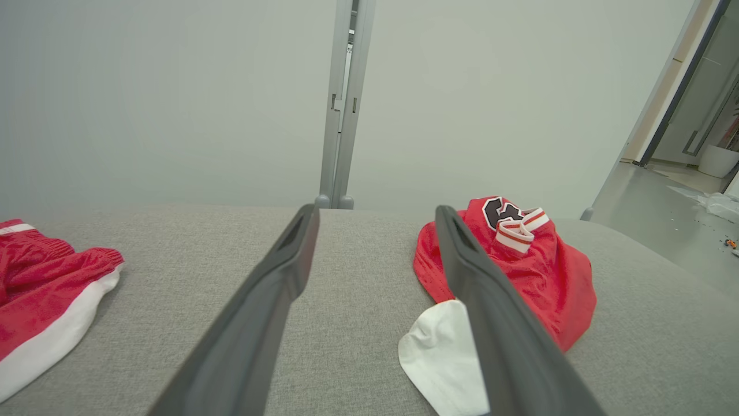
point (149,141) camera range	613mm
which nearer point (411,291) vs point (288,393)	Point (288,393)
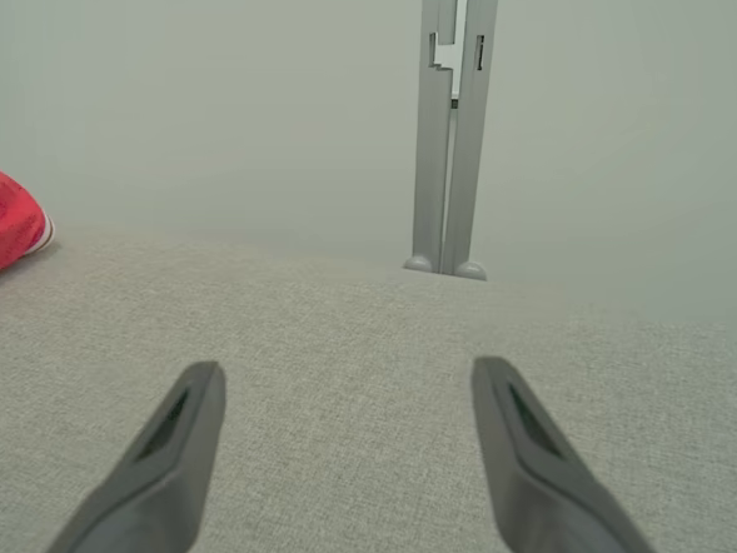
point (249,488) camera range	257mm
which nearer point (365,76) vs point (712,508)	Point (712,508)
